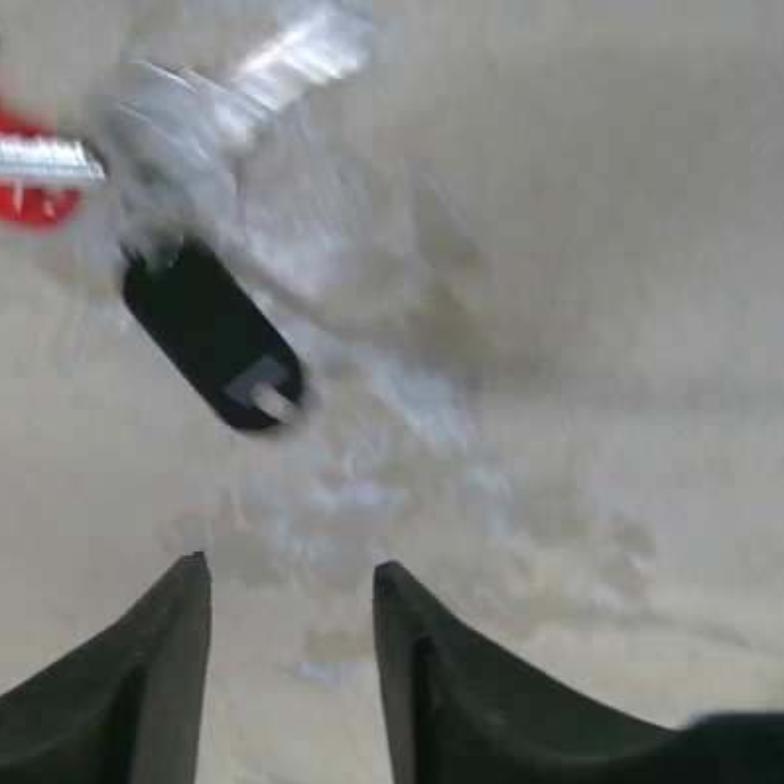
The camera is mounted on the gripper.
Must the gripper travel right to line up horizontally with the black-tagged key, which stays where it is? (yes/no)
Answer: No.
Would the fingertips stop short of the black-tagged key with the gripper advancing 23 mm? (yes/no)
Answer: Yes.
